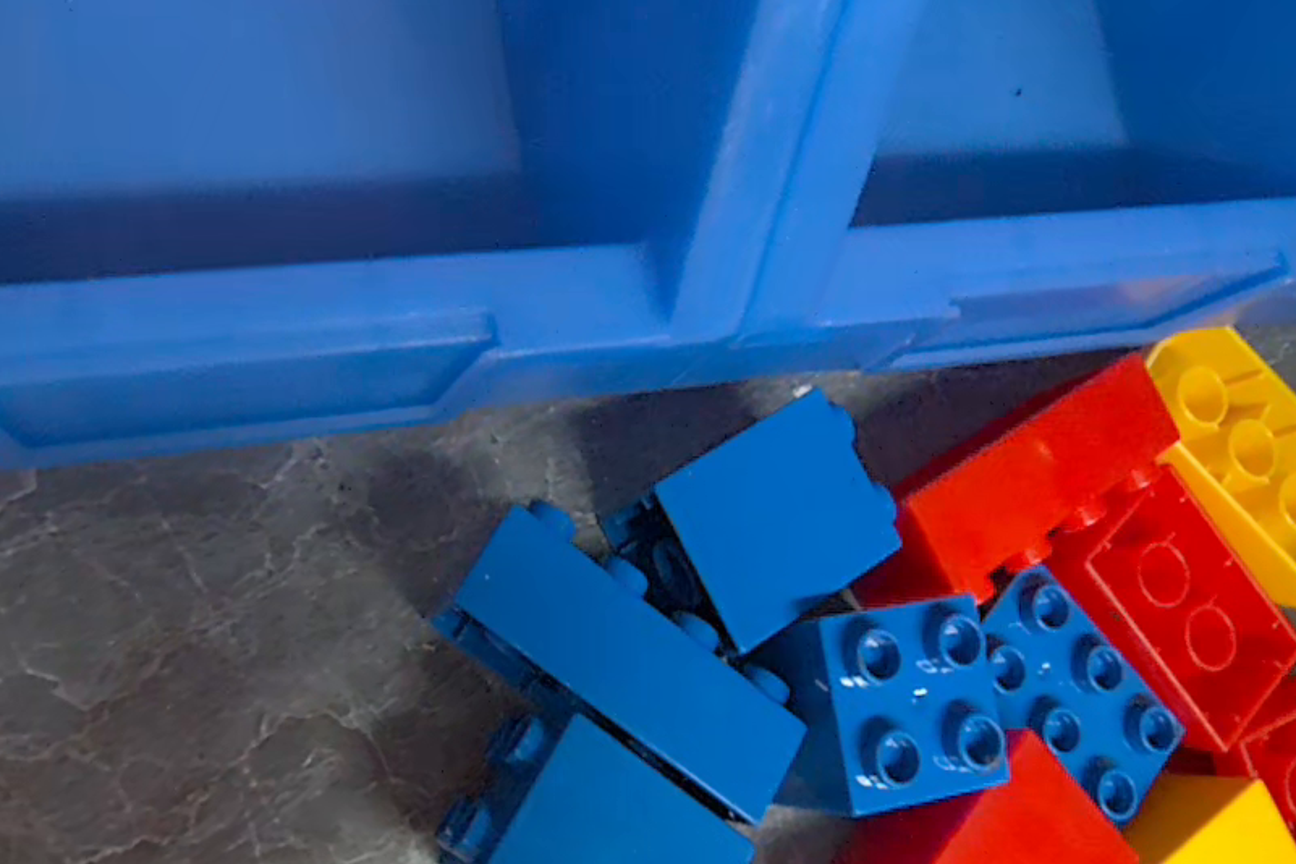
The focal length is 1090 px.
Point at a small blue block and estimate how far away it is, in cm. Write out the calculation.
Location: (893, 688)
Edges: (804, 725), (992, 684)
Size in pixels = √((992 - 804)² + (725 - 684)²) = 192 px
Physical size ≈ 3.5 cm
Distance = focal length × physical size / size in pixels = 1090 × 3.5 / 192 = 19.9 cm
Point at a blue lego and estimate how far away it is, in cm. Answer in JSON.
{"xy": [592, 850], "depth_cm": 17.7}
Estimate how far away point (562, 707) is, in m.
0.20
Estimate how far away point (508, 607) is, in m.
0.18
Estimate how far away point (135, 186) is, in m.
0.20
